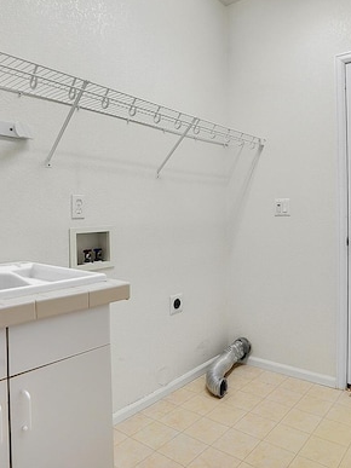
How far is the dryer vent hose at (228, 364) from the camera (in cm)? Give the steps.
Edge pixels: (244, 337), (209, 393)
True span ≈ 42.0 cm
Apparent span = √((244 − 209)² + (393 − 337)²) = 66 px
Focal length ≈ 380 px
Distance from the camera = focal length × true span / apparent span = 380 × 42.0 / 66 = 241.8 cm
